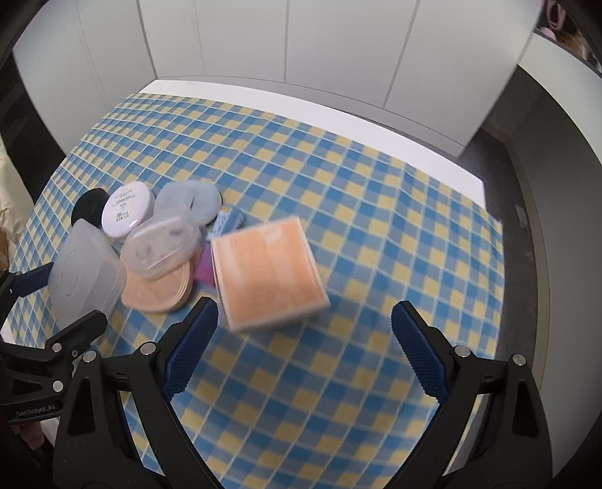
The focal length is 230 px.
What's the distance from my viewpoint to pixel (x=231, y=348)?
5.2 in

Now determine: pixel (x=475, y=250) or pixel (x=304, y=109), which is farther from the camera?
pixel (x=304, y=109)

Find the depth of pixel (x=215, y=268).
4.4 in

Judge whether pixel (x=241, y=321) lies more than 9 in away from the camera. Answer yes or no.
no

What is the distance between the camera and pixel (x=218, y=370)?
4.9 in

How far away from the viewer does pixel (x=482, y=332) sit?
5.6 in

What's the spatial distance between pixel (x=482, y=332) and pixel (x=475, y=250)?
3.0 in

